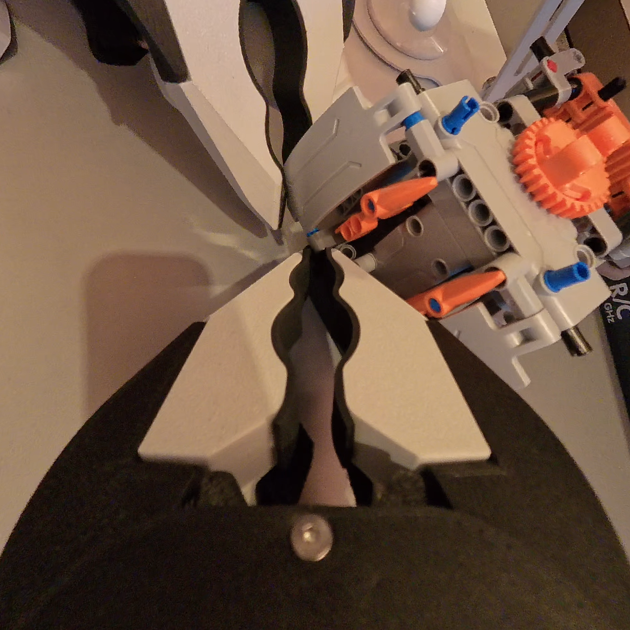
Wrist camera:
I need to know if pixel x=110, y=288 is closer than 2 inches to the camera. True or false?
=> false
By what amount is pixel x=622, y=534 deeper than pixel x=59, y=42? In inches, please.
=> 1.9 inches
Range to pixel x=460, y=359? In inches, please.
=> 3.3 inches
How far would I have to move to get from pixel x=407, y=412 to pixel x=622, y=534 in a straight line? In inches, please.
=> 8.8 inches
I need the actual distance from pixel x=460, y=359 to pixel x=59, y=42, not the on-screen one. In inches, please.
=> 8.5 inches
